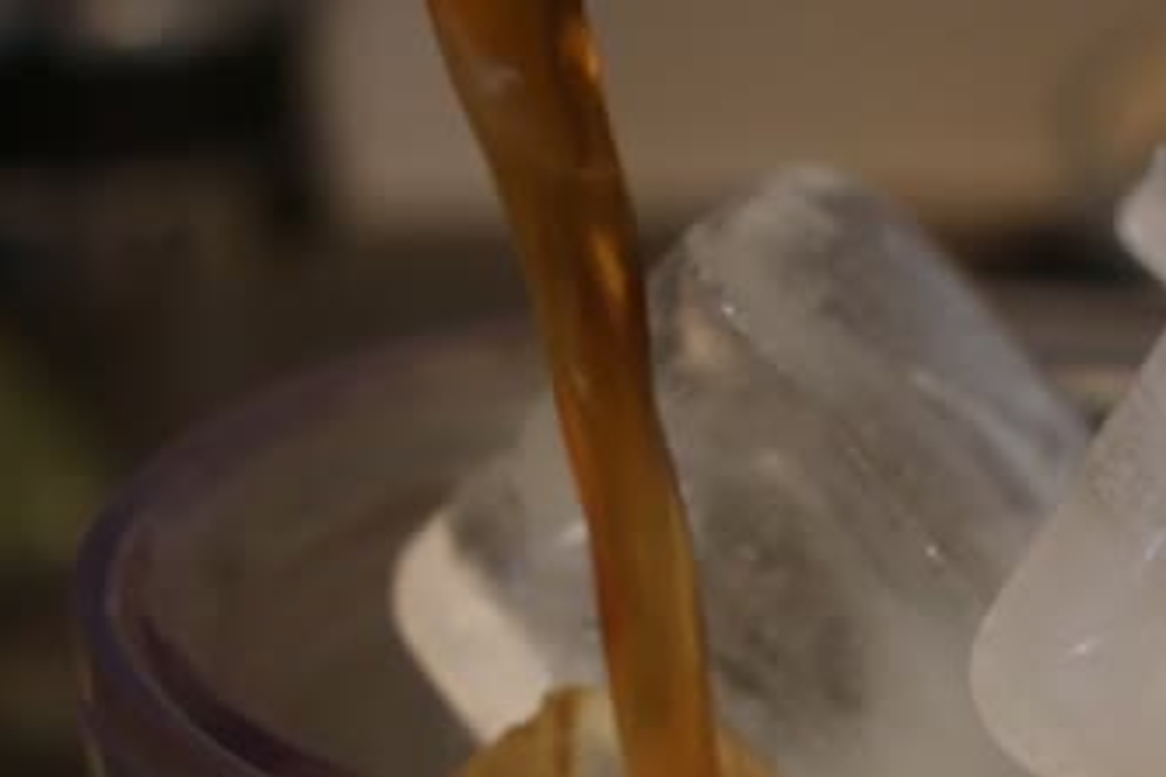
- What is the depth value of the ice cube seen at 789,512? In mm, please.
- 254 mm
